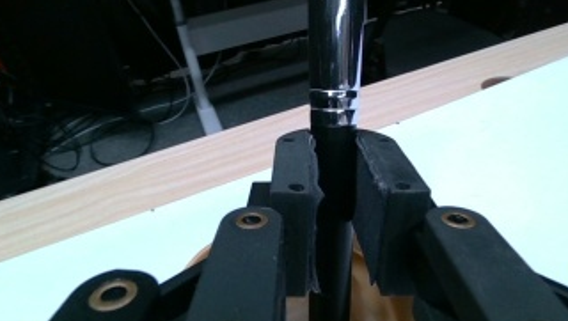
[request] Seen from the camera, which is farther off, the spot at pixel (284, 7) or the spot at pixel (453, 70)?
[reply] The spot at pixel (284, 7).
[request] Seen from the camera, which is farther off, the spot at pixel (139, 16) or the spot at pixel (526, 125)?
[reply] The spot at pixel (139, 16).
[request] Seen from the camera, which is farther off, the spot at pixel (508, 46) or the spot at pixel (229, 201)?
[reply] The spot at pixel (508, 46).
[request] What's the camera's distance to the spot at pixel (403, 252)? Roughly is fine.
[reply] 8 centimeters.
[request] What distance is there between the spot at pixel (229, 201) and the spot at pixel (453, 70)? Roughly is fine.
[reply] 29 centimeters.
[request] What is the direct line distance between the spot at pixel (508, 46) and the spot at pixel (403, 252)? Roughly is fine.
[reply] 46 centimeters.
